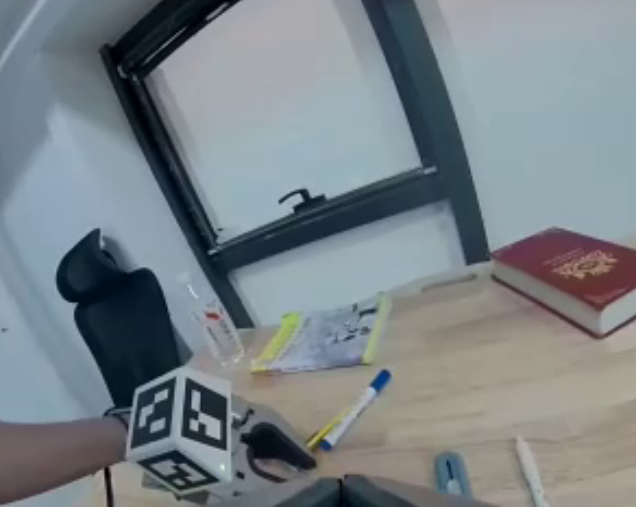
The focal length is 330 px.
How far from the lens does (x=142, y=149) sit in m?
1.14

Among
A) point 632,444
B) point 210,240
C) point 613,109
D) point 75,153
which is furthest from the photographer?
point 210,240

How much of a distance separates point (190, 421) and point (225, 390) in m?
0.06

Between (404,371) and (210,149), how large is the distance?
3.408ft

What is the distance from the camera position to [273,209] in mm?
1177

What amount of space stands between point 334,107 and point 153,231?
71.5cm

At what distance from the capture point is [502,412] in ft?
1.00

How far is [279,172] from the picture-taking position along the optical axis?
3.686 feet

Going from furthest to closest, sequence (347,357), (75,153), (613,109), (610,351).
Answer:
1. (75,153)
2. (613,109)
3. (347,357)
4. (610,351)

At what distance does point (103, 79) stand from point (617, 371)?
1.56 m

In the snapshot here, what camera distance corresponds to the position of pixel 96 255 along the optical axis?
90.6 cm

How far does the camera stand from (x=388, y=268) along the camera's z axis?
1109 mm

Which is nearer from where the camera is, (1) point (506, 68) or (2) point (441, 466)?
(2) point (441, 466)

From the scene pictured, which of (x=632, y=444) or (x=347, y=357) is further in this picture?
(x=347, y=357)

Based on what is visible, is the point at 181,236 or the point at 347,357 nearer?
the point at 347,357

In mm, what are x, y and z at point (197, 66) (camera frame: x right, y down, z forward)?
(-414, -650, 1066)

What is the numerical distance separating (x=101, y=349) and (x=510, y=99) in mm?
1521

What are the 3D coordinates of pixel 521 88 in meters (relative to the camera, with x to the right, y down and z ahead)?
(0.552, -0.485, 0.800)

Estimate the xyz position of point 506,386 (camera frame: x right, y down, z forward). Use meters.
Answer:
(0.229, 0.155, 0.337)

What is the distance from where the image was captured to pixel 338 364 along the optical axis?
526 millimetres

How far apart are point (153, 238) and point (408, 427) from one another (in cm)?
103.3

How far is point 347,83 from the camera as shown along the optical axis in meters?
0.96

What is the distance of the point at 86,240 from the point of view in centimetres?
94.0
